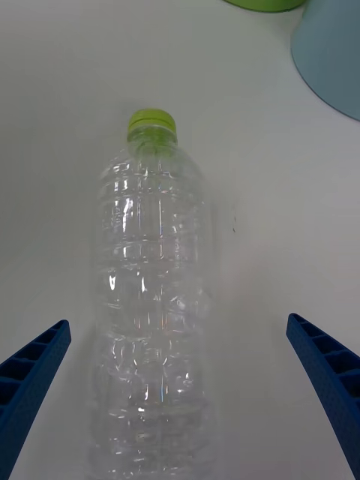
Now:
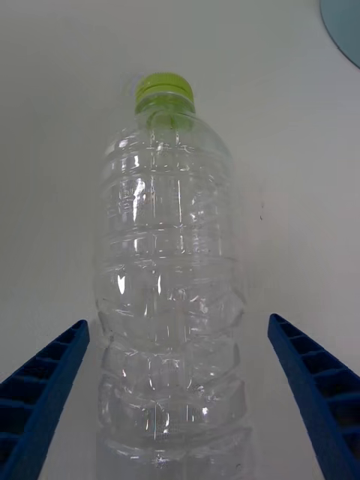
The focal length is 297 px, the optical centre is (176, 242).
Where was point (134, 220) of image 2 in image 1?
[124, 231]
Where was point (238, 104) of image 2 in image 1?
[217, 131]
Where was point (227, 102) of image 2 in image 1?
[208, 129]
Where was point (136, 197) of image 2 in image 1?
[125, 213]
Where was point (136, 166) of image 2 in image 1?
[126, 188]
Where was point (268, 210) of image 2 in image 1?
[239, 224]
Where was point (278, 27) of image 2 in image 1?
[255, 65]
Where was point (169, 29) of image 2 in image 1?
[160, 63]
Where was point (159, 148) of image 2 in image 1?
[145, 174]
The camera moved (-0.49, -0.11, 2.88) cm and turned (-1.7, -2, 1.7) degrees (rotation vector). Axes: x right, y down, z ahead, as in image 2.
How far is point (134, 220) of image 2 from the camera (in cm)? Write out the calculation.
Match in image 1: (124, 231)
Lens distortion: small
Corrected for the turn = (124, 231) rotated by (1.7, 2, -1.7) degrees = (134, 224)
Parallax in y = 224 - 220 = 4 px, too small to triangulate
Depth by eye ~ 11.3 cm
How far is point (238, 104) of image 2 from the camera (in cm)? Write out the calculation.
Match in image 1: (217, 131)
Lens distortion: small
Corrected for the turn = (217, 131) rotated by (1.7, 2, -1.7) degrees = (225, 119)
Parallax in y = 119 - 104 = 15 px
Pixels from centre = 119 - 242 = -123 px
Depth = (focal length * move down - pixels from centre * move ahead) / parallax = (297 * (-0.11) - (-123) * 2.88) / 15 = (-32.67 - (-354.24)) / 15 = 321.57 / 15 = 21.4 cm
